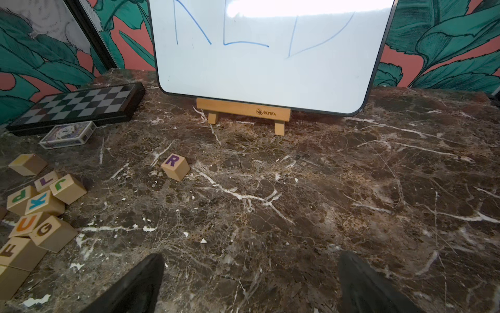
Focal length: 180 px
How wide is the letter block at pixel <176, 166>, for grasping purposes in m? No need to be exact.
0.04m
